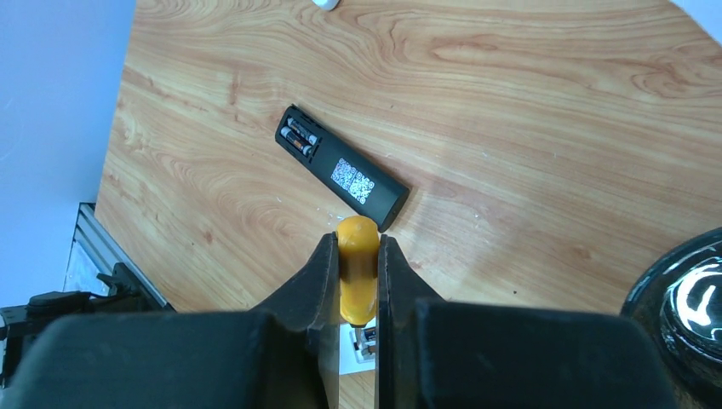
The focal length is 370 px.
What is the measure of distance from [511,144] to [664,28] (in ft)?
0.303

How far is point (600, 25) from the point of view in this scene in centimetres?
20.4

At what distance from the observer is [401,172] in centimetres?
27.7

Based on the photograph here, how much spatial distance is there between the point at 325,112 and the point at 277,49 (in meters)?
0.102

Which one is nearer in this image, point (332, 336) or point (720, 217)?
point (332, 336)

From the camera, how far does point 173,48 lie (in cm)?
49.7

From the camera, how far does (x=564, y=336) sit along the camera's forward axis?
0.033 meters

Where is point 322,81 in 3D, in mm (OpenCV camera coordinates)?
(-32, -109, 329)

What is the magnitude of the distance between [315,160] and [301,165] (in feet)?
0.109

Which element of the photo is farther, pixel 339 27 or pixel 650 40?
pixel 339 27

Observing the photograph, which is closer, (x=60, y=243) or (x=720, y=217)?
(x=720, y=217)

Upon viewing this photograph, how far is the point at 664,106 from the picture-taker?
0.186 metres

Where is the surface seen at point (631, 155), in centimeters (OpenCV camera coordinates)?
(14.7, -2.5, 19.4)

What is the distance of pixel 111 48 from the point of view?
60.3 cm

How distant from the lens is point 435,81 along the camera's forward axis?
0.865ft

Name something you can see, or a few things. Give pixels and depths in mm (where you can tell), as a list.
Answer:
- screwdriver (358,273): 131 mm
- glossy black bowl (681,315)
- black remote (340,170): 292 mm

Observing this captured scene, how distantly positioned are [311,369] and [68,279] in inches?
33.32

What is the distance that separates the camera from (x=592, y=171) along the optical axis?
20.4cm
